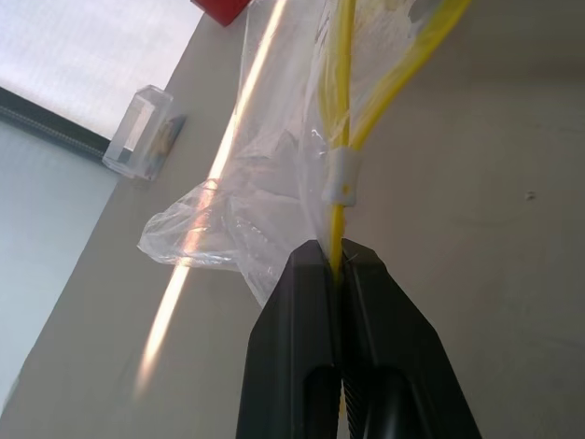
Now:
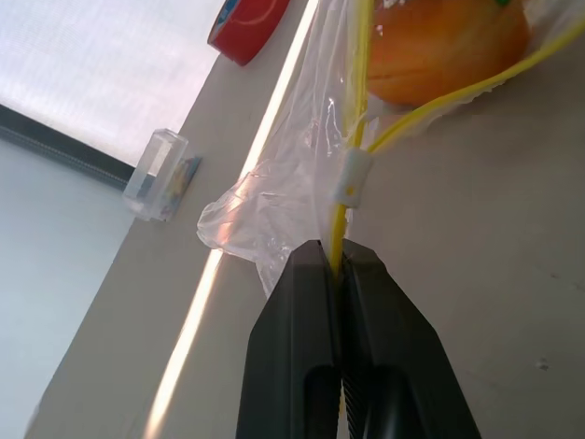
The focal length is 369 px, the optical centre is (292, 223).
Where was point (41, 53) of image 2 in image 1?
[8, 16]
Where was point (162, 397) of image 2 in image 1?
[155, 337]
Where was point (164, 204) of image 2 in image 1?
[148, 163]
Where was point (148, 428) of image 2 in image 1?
[142, 367]
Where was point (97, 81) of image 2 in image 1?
[71, 49]
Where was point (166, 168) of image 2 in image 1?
[149, 129]
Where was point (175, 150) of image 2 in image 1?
[159, 111]
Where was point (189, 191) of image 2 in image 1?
[174, 150]
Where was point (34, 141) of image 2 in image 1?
[4, 110]
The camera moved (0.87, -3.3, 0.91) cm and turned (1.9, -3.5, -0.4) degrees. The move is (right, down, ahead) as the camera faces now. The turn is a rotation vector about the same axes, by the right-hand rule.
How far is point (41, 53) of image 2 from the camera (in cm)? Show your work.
In image 1: (8, 16)
Lens distortion: too large to triangulate
Depth ~ 67.5 cm
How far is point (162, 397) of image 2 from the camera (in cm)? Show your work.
In image 1: (155, 337)
Lens distortion: small
Without the rotation = (155, 337) rotated by (-1.9, 3.5, 0.4) degrees = (178, 347)
Parallax in y = 347 - 397 = -50 px
Pixels from centre = 347 - 223 = 124 px
Depth = (focal length * move down - pixels from centre * move ahead) / parallax = (369 * (-3.3) - 124 * 0.91) / (-50) = (-1217.7 - 112.84) / (-50) = -1330.54 / (-50) = 26.6 cm
